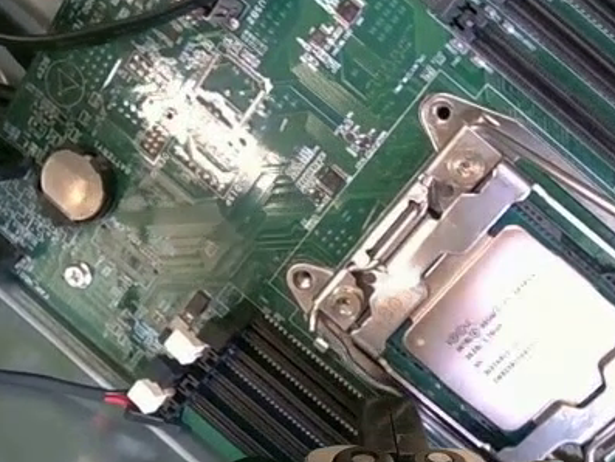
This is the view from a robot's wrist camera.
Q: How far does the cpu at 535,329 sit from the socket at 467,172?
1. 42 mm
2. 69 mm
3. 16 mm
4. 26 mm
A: 1
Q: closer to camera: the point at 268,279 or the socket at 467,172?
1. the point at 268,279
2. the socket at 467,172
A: 2
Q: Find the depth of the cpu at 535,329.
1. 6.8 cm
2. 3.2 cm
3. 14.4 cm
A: 3
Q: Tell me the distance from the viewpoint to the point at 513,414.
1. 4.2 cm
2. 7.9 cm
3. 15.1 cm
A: 3
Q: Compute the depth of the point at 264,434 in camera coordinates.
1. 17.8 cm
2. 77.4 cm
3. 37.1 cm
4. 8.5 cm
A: 1
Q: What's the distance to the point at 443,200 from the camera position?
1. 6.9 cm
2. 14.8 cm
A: 2
